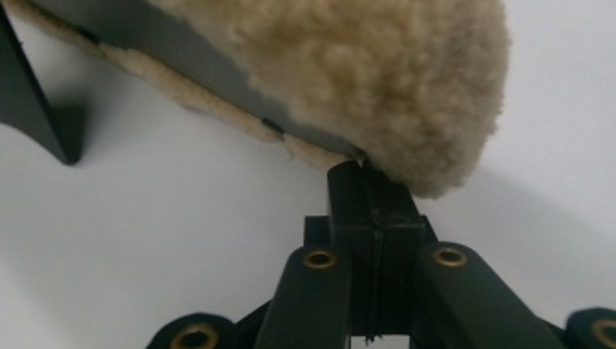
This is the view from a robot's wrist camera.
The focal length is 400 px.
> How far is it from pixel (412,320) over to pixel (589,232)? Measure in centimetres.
10.3
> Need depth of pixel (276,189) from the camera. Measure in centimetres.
15.0
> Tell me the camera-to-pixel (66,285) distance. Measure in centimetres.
14.1
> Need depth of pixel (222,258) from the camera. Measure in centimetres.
14.1
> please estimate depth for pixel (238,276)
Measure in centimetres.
13.8
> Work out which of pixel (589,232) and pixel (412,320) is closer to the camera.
pixel (412,320)
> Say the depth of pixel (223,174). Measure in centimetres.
15.4
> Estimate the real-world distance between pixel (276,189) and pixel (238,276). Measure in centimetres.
3.4
